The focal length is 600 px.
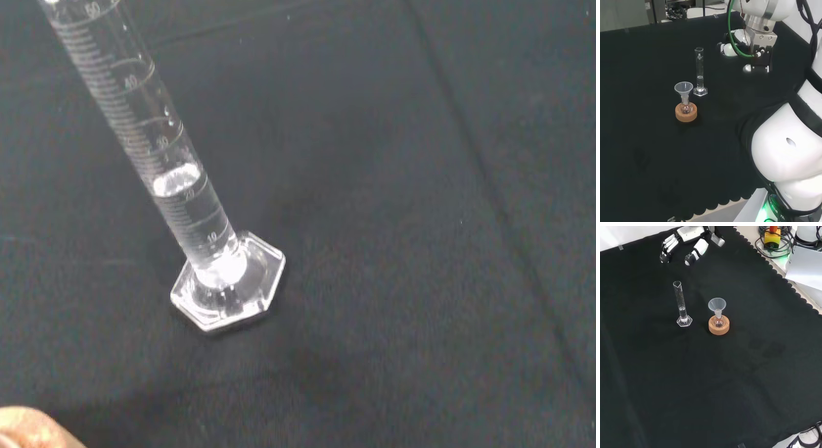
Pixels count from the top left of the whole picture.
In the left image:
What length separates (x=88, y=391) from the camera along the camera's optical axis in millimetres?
290

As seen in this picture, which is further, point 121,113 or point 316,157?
point 316,157

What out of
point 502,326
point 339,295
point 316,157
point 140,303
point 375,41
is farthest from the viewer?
point 375,41

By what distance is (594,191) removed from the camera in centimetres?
29.8

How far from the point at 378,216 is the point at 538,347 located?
107 millimetres

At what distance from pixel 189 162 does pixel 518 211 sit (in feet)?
0.540

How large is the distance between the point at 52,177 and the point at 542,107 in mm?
326

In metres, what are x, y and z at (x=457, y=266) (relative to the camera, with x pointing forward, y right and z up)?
(0.287, 0.077, -0.020)

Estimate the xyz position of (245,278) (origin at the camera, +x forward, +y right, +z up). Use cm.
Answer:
(30.3, -2.7, -2.8)

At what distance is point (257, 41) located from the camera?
48.9 centimetres

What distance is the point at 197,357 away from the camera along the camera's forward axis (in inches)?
11.33

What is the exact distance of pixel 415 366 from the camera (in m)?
0.256

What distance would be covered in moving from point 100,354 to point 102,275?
55mm

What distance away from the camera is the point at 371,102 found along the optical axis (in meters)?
0.393

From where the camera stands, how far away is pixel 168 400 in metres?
0.276

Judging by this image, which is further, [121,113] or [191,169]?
[191,169]

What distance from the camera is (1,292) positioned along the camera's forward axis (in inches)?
13.95

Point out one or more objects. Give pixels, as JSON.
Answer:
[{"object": "cork ring", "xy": [24, 438]}, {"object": "clear glass graduated cylinder", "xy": [162, 173]}]
